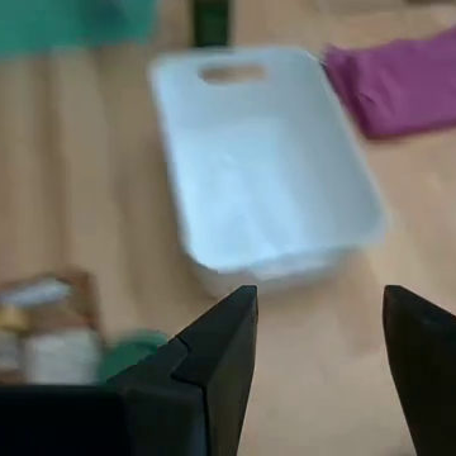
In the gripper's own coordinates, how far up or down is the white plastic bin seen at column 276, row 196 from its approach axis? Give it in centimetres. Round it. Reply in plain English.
The gripper's vertical error to the white plastic bin seen at column 276, row 196, expressed in its own frame, is 5 cm down.
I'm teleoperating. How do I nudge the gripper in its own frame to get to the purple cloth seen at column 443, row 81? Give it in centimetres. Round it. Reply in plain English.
In the end effector's own frame, reaching the purple cloth seen at column 443, row 81 takes a move of 18 cm right, 5 cm up and 40 cm forward.
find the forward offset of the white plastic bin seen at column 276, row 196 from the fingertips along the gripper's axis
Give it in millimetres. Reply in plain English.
For the fingertips to be even with the white plastic bin seen at column 276, row 196, the arm must advance 267 mm.
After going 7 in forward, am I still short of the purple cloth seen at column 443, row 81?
yep
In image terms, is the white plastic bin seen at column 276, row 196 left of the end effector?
yep
